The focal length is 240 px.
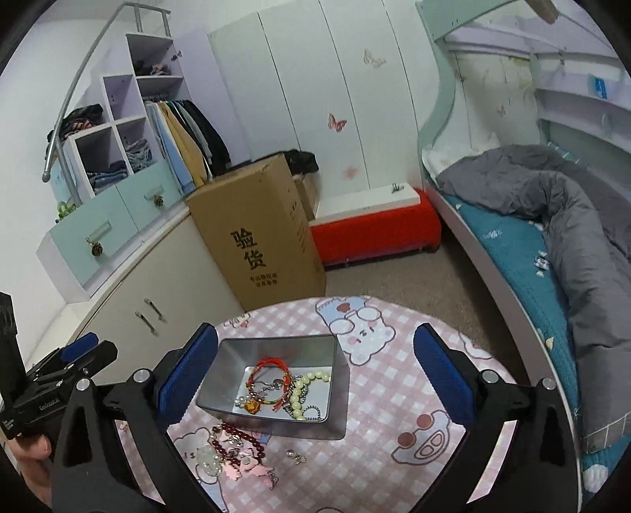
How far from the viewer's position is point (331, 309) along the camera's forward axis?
35.2 centimetres

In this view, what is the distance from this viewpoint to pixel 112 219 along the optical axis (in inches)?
28.12

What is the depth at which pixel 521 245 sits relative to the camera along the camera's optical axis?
2.197ft

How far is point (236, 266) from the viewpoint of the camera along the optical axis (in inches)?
46.95

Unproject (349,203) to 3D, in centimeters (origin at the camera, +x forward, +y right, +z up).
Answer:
(149.1, 21.6, 33.6)

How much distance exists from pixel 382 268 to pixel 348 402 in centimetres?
132.5

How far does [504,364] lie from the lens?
71.6cm

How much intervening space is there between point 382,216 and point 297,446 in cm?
127.7

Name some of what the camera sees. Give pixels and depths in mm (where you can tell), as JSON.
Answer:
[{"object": "grey duvet", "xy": [552, 206]}, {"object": "dark red bead bracelet", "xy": [242, 437]}, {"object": "grey metal tin", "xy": [338, 398], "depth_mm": 197}, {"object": "pearl bracelet", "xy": [295, 398]}, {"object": "tall cardboard box", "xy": [260, 232], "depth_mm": 1068}, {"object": "red cord bracelet", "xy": [272, 363]}]

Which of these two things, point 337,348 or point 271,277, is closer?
point 337,348

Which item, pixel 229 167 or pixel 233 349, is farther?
pixel 229 167

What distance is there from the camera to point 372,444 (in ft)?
0.591

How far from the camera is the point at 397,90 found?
1208 millimetres

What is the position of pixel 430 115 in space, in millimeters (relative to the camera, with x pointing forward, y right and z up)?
(1260, 751, 924)

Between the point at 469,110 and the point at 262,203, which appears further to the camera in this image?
the point at 469,110

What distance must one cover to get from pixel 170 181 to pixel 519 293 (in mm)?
1543

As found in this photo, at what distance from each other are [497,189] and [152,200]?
5.272ft

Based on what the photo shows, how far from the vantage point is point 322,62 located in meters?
1.159
